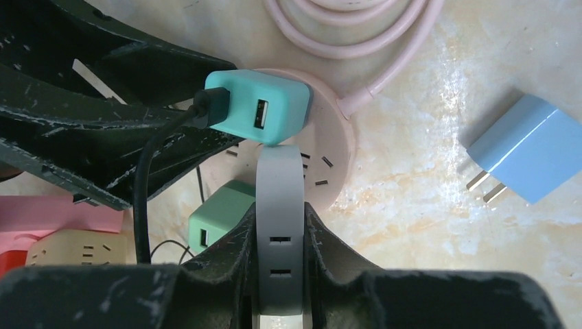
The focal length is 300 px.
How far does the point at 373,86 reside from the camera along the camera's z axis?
0.17m

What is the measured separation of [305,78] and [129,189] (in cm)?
11.6

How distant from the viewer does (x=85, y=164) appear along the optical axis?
145 mm

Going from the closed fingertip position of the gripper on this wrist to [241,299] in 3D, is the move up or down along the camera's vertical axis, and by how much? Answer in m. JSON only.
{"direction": "down", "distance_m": 0.017}

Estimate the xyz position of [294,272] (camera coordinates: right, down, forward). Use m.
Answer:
(0.001, 0.038, 0.107)

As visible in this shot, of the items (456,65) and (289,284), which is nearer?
(289,284)

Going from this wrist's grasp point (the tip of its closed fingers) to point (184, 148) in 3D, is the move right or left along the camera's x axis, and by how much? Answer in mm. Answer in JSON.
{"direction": "left", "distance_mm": 55}

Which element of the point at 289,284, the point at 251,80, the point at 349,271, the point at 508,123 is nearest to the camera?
the point at 349,271

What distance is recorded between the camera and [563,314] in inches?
8.04

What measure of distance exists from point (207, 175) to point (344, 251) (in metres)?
0.17

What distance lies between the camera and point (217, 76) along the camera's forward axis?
0.14 m

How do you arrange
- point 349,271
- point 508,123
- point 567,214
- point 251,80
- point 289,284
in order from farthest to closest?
1. point 567,214
2. point 508,123
3. point 251,80
4. point 289,284
5. point 349,271

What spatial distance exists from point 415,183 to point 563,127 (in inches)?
3.15

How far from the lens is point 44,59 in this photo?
147 mm

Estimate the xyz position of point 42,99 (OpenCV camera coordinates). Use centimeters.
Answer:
(-9.7, -2.6, 11.4)

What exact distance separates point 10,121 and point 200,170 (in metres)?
0.13

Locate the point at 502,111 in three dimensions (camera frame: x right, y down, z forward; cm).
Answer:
(12.1, -3.2, 16.8)

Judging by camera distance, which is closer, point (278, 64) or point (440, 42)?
point (440, 42)

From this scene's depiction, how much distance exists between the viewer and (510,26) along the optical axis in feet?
0.50

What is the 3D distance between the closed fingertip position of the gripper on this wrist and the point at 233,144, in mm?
50

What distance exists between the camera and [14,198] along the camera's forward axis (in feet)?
0.77

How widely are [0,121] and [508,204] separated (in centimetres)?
26.3

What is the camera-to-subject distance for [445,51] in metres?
0.17

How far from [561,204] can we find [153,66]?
0.26 m

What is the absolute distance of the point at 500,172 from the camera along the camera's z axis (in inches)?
6.09

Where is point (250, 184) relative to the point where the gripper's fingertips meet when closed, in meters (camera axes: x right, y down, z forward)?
(-0.023, -0.009, 0.048)

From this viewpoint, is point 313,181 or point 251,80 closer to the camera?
point 251,80
